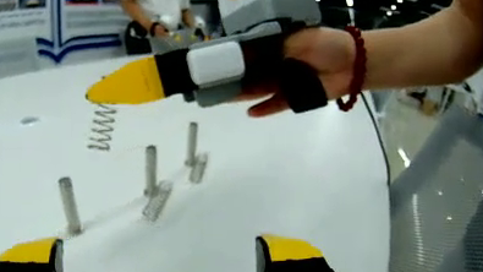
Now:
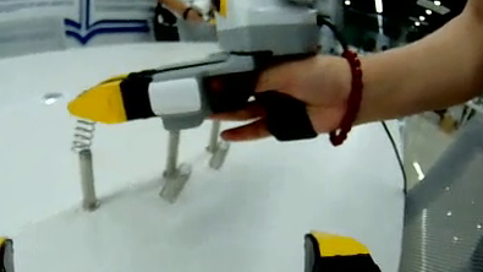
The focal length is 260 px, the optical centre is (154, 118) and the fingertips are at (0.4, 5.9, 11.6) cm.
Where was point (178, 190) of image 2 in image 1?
[160, 206]
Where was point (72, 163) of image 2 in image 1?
[54, 189]
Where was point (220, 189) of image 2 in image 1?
[202, 201]
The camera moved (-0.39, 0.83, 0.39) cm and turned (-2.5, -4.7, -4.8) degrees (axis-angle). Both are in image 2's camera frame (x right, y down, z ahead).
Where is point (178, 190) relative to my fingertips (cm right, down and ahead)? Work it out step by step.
In image 1: (160, 206)
Lens distortion: small
Without the rotation = (160, 206) rotated by (2.5, 4.7, 4.8) degrees = (174, 195)
Shift in y = 195 - 190 = 5 px, too small to triangulate
Depth by eye ≈ 25.5 cm
Right of the camera ≈ 2.4 cm
Down from the camera ≈ 7.3 cm
From the fingertips = (right, down, depth) - fingertips = (2.4, 7.3, 25.5) - (0.4, 5.9, 11.6) = (2.0, 1.4, 13.9) cm
Would the fingertips close on that exact spot? no
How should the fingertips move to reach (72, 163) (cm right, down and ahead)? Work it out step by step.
In image 1: (54, 189)
Lens distortion: too large to triangulate
Depth by eye ≈ 29.2 cm
Right of the camera ≈ -9.7 cm
Down from the camera ≈ 5.3 cm
From the fingertips = (right, down, depth) - fingertips = (-9.7, 5.3, 29.2) - (0.4, 5.9, 11.6) = (-10.1, -0.6, 17.6) cm
Would the fingertips close on that exact spot? no
